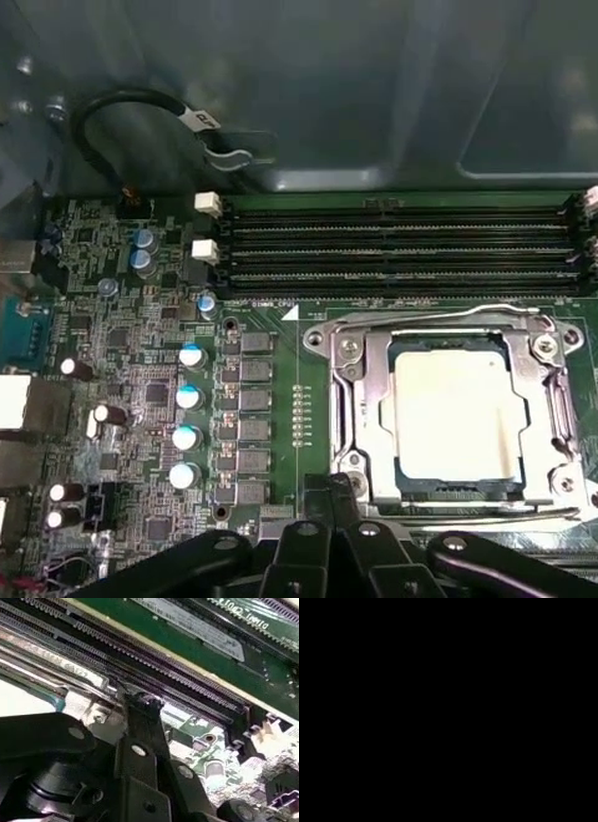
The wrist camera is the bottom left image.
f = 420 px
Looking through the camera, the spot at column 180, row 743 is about 16.6 cm away.
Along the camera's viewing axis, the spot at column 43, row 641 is 13.9 cm out.
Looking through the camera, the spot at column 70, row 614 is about 13.1 cm away.
